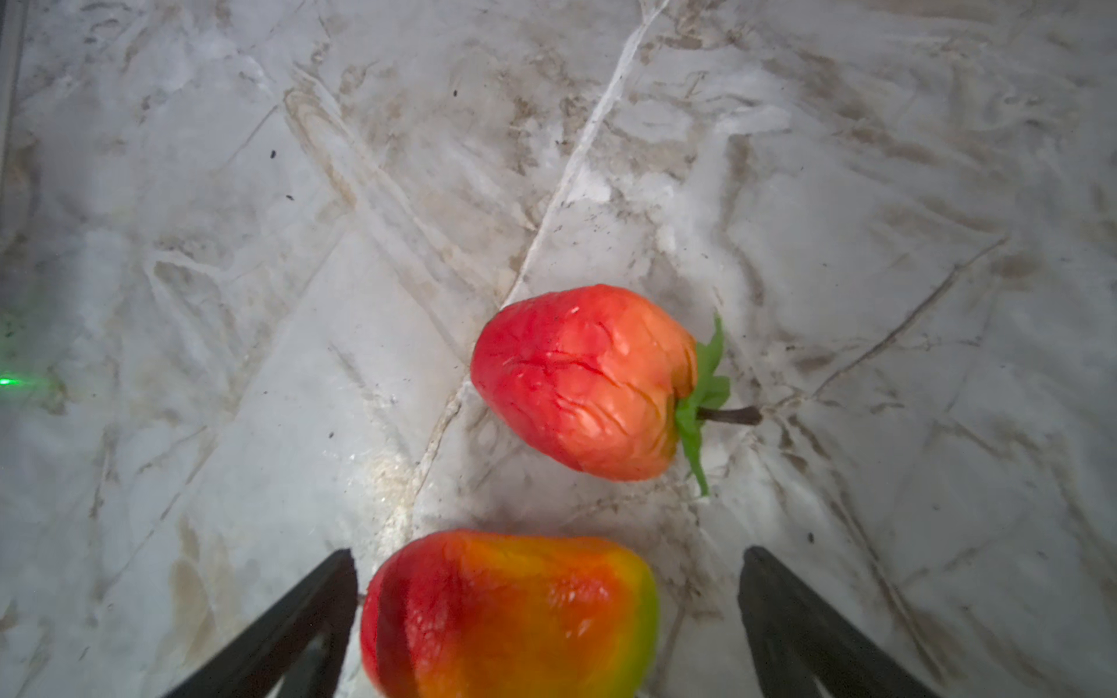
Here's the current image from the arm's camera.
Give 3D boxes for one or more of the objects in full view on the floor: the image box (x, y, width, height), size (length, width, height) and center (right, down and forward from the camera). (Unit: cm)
- red strawberry: [471, 285, 258, 209]; [7.3, 4.3, 4.7]; [0.8, 1.0, 12.1] cm

